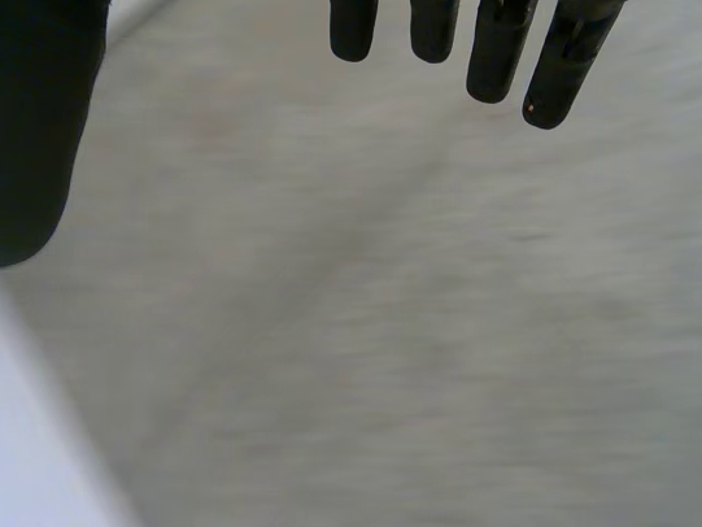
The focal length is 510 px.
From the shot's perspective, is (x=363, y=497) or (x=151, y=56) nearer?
(x=363, y=497)

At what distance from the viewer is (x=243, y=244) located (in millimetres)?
676

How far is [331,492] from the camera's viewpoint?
1.832 feet

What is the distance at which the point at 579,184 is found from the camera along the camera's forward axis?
2.084 feet

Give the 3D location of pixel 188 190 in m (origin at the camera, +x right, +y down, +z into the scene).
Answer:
(-0.232, -0.105, 0.719)

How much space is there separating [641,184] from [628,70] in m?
0.17

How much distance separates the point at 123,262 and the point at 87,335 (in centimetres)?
10.6

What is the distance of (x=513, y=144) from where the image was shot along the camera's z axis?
66.7 cm

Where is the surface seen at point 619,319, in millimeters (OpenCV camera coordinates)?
(296, 62, 575)

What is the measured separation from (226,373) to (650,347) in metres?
0.48

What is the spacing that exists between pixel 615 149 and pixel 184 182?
0.58 m

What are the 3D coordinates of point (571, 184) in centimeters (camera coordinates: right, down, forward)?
(27.2, -9.8, 63.7)

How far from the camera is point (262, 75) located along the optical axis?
0.77 meters

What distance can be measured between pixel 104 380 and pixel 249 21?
59.1 cm

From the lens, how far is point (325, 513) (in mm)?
552

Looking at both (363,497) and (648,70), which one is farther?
(648,70)

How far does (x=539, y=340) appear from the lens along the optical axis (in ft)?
1.90

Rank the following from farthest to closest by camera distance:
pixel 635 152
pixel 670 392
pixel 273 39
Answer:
pixel 273 39, pixel 635 152, pixel 670 392

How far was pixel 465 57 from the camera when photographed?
0.72 meters

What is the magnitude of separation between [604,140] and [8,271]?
2.745 ft

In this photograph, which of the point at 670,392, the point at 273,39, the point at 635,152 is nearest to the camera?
the point at 670,392

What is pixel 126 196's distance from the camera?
73.2 cm

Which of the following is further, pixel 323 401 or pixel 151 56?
pixel 151 56
